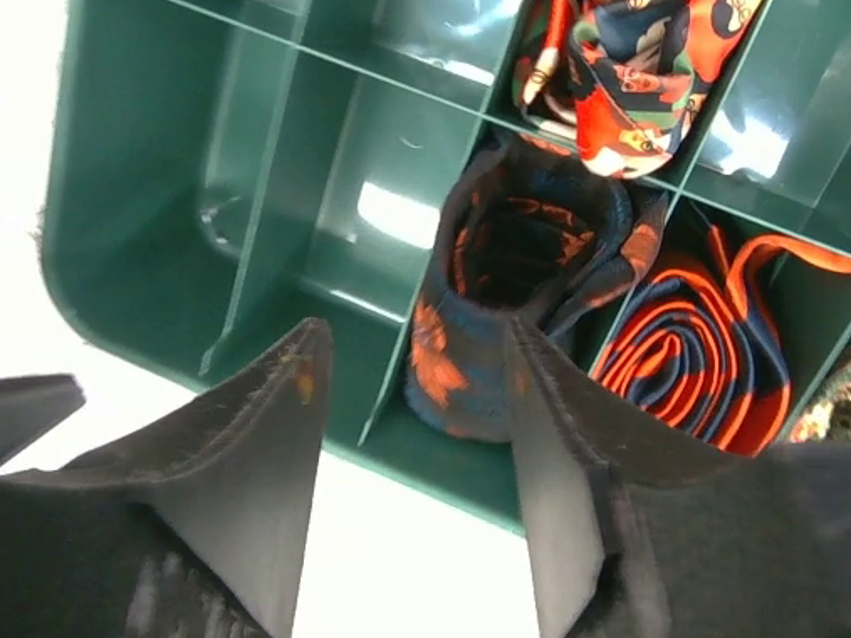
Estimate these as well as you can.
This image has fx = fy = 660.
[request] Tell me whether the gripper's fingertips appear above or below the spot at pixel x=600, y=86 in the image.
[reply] below
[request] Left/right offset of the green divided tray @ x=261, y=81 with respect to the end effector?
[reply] left 2.7 in
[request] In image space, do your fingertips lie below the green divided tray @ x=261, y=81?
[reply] yes
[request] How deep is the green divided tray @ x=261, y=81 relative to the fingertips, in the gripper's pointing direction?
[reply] 5.8 in
